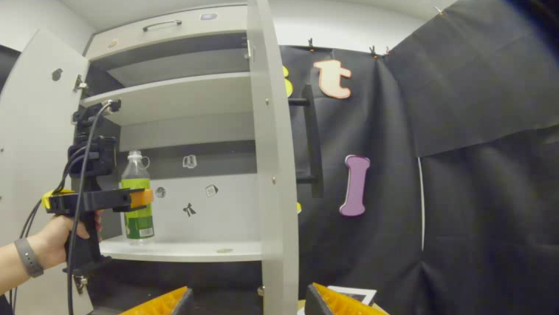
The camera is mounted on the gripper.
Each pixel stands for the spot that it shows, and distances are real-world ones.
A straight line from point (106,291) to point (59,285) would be nine inches long.
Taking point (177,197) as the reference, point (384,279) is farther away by ten inches.
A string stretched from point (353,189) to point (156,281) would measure thirty-seven inches.
